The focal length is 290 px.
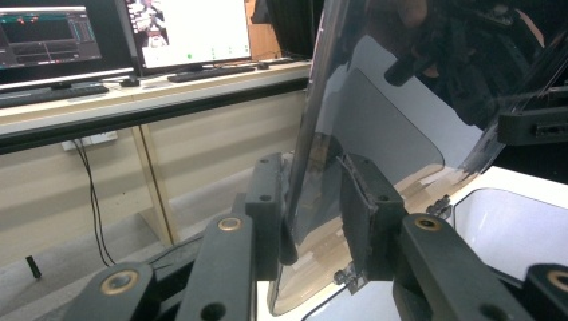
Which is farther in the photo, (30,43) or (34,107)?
(30,43)

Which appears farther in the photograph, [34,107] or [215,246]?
[34,107]

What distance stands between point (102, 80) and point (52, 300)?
0.950 metres

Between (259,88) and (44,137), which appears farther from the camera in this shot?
(259,88)

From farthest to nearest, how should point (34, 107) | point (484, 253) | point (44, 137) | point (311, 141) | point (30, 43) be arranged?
point (30, 43) > point (34, 107) > point (44, 137) > point (484, 253) > point (311, 141)

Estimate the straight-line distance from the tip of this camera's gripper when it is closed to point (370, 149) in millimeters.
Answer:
46

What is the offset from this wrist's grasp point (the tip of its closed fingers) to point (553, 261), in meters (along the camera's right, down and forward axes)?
(0.207, 0.074, 0.119)

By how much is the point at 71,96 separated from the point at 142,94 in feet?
0.937

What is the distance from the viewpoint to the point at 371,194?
78 mm

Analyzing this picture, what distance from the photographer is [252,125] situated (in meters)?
1.504

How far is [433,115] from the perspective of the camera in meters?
0.172

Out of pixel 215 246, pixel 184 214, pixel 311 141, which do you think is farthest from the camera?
pixel 184 214

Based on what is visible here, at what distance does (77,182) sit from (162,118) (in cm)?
49.1

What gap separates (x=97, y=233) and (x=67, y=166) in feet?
0.957

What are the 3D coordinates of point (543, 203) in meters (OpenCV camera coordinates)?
(0.204, 0.034, 0.227)

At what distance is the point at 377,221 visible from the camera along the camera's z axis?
75 millimetres

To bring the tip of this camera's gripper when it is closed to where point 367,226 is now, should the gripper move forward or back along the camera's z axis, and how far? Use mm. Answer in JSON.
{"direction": "back", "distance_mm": 36}

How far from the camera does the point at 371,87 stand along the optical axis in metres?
0.113

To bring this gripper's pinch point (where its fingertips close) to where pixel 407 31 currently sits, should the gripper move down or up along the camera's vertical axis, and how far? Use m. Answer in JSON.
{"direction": "up", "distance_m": 0.056}

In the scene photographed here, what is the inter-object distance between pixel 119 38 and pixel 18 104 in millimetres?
486

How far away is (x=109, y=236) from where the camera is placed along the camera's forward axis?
1.471m

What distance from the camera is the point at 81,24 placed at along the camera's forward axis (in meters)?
1.207

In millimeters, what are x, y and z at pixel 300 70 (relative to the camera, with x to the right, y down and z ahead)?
(83, -465, 1489)

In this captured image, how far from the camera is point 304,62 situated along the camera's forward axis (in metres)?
1.747

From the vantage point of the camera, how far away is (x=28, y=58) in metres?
1.147

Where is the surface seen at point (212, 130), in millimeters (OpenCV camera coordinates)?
(-340, -144, 1372)

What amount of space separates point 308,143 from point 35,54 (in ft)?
4.983
